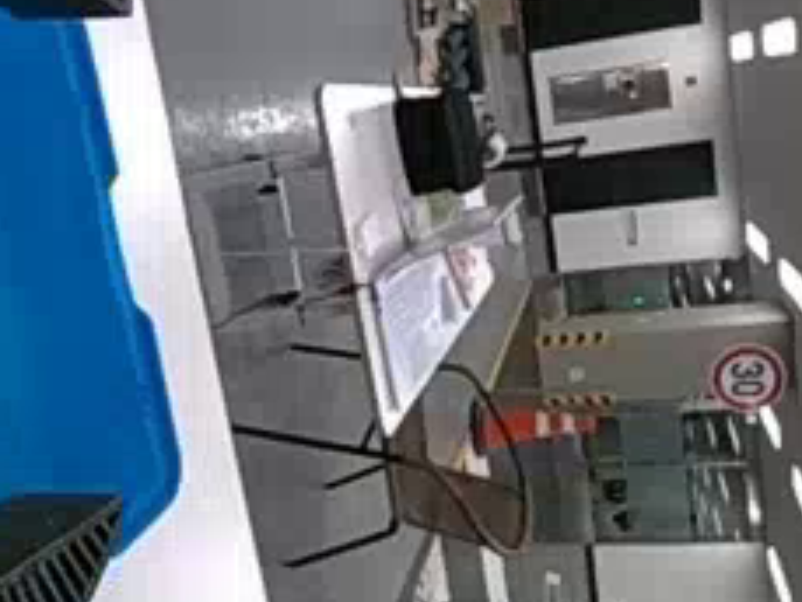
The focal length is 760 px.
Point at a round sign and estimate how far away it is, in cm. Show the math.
Position in the image: (747, 372)
Edges: (712, 378), (786, 378)
Size in pixels = 786 - 712 = 74 px
Real size ≈ 45.0 cm
Distance from the camera = focal length · real size / size in pixels = 760 · 45.0 / 74 = 462.2 cm
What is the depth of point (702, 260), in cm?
949.0
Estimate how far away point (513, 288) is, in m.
7.76
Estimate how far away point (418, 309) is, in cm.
150.7
